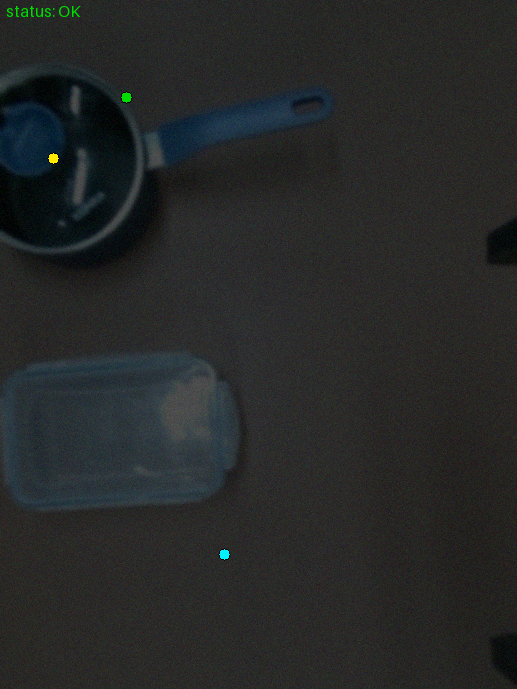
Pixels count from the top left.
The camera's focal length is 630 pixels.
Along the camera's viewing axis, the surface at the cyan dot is six hundred thirty millimetres out.
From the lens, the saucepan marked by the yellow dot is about six hundred ten millimetres away.
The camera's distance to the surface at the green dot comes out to six hundred seventy-three millimetres.
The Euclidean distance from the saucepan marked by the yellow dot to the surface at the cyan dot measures four hundred twenty-three millimetres.
